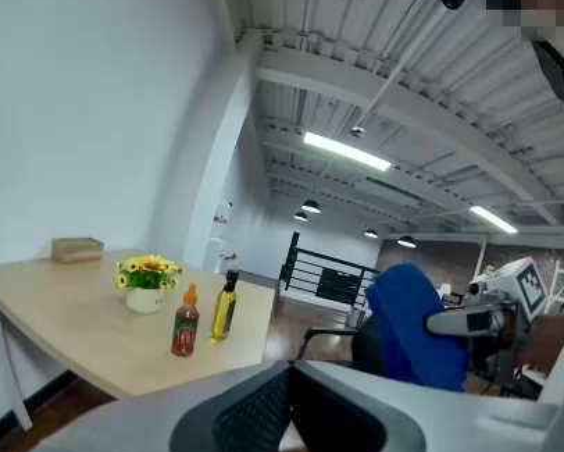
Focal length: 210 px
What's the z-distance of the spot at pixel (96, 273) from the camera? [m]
around 0.68 m
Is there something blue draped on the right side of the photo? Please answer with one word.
Yes
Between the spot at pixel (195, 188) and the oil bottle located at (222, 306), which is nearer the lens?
the oil bottle located at (222, 306)
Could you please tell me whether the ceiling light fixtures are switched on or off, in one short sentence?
The long ceiling lights are switched on.
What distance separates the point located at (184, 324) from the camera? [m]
around 0.42 m
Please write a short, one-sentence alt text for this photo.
A robot's gripper faces a wooden table in a spacious room with a white beamed ceiling.
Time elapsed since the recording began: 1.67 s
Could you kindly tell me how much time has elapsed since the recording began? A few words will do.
1.67 seconds
